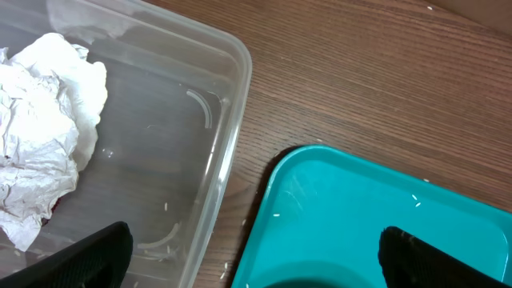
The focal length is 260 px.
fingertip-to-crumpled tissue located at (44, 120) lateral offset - Left: 5.7 in
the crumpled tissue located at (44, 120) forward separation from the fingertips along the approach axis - 3.7 in
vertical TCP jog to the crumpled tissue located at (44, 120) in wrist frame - Up: 0.4 in
